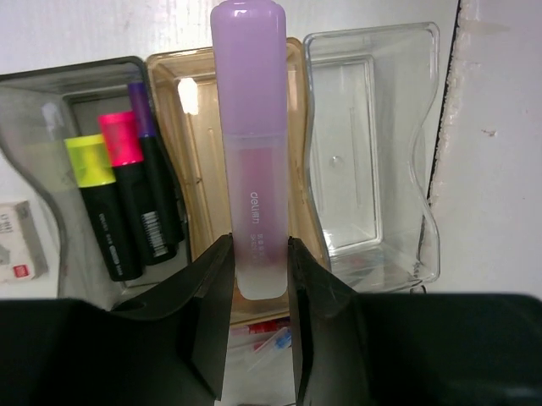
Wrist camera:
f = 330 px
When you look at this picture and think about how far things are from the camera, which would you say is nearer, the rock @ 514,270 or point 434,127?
I don't see any rock in this image.
Give the pixel coordinates of a purple highlighter.
250,127
At which pixel can you see a smoky grey tray, and how far away, in inches?
51,111, 8.1in
